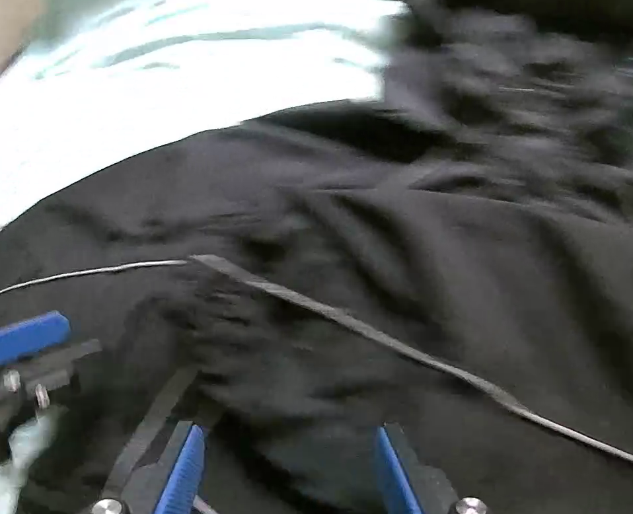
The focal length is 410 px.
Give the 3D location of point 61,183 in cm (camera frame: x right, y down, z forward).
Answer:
(-28.2, -9.4, 38.6)

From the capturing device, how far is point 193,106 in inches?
14.27

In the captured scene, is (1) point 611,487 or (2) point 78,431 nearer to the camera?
(1) point 611,487

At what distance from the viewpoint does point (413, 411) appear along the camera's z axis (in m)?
0.18

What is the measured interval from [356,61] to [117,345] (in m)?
0.29

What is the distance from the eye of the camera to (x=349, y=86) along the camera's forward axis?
0.31m

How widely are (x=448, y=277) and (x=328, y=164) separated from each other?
0.12m

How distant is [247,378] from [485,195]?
169 millimetres

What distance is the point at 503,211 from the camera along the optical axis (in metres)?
0.20

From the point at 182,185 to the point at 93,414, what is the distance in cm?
17.6

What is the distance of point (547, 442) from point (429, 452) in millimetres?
59

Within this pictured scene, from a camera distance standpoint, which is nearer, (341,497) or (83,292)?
(341,497)

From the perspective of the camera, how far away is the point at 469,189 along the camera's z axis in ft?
0.73

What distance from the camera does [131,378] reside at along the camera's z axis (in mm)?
226

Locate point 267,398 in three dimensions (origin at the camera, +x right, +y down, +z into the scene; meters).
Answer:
(-0.024, 0.071, 0.193)

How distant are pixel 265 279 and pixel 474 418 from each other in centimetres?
13.2

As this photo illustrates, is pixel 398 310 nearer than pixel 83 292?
Yes

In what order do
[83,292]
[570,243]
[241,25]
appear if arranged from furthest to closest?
1. [241,25]
2. [83,292]
3. [570,243]

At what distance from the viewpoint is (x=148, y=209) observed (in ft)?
0.95

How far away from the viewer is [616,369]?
15.2cm

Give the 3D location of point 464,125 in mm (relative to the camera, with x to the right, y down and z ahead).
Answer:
(95, -87, 240)

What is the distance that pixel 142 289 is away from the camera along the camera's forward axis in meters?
0.26

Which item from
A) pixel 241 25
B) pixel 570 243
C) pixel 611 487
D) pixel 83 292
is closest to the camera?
pixel 611 487
